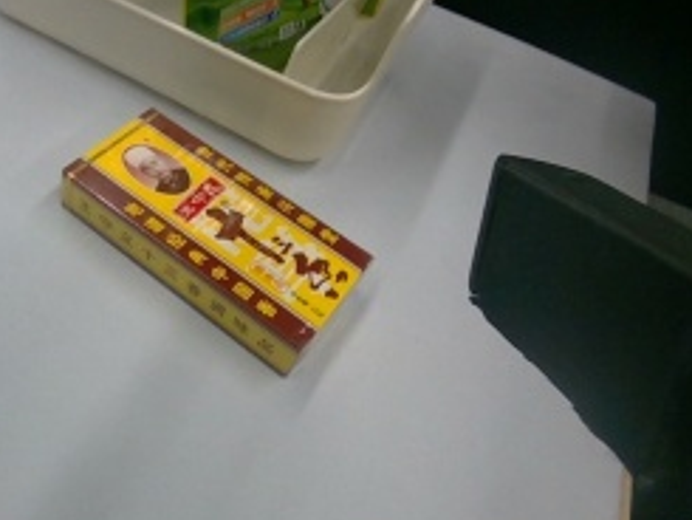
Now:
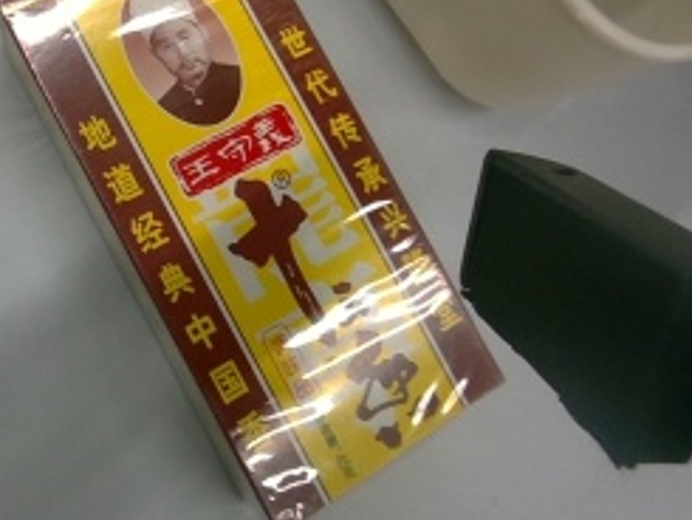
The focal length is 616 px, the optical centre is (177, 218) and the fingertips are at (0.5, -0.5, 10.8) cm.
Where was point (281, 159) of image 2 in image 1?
[221, 197]
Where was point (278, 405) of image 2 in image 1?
[270, 294]
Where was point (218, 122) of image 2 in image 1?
[186, 191]
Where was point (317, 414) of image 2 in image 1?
[290, 291]
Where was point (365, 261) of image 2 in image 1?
[281, 225]
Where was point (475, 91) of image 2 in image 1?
[300, 155]
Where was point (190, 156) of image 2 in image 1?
[180, 207]
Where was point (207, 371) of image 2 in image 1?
[230, 289]
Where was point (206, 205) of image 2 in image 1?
[196, 223]
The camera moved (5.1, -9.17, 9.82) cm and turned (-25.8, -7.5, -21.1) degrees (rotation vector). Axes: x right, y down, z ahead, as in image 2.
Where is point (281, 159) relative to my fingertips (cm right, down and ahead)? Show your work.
Match in image 1: (221, 197)
Lens distortion: small
With the camera's turn undone = (221, 197) rotated by (25.8, 7.5, 21.1) degrees = (375, -65)
Disparity in y = -65 - 159 = -224 px
Pixels from centre = -65 - 218 = -283 px
Depth = (focal length · move down - pixels from centre · move ahead) / disparity = (616 · (-9.17) - (-283) · 9.82) / (-224) = (-5648.72 - (-2779.06)) / (-224) = -2869.66 / (-224) = 12.8 cm
Right of the camera = (x - centre x) · depth / focal length = (281 - 177) · 12.8 / 616 = 2.2 cm
Down from the camera = (y - centre y) · depth / focal length = (159 - 218) · 12.8 / 616 = -1.2 cm
From the fingertips = (right, down, depth) - fingertips = (2.2, -1.2, 12.8) - (0.5, -0.5, 10.8) = (1.7, -0.7, 2.0) cm
Would the fingertips close on that exact spot? no
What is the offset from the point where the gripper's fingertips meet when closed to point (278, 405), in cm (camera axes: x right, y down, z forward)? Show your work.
Match in image 1: (270, 294)
Lens distortion: small
With the camera's turn undone = (270, 294) rotated by (25.8, 7.5, 21.1) degrees = (376, 60)
Disparity in y = 60 - 405 = -345 px
Pixels from centre = 60 - 218 = -158 px
Depth = (focal length · move down - pixels from centre · move ahead) / disparity = (616 · (-9.17) - (-158) · 9.82) / (-345) = (-5648.72 - (-1551.56)) / (-345) = -4097.16 / (-345) = 11.9 cm
Right of the camera = (x - centre x) · depth / focal length = (278 - 177) · 11.9 / 616 = 2.0 cm
Down from the camera = (y - centre y) · depth / focal length = (405 - 218) · 11.9 / 616 = 3.6 cm
From the fingertips = (right, down, depth) - fingertips = (2.0, 3.6, 11.9) - (0.5, -0.5, 10.8) = (1.5, 4.1, 1.1) cm
Would the fingertips close on that exact spot? no
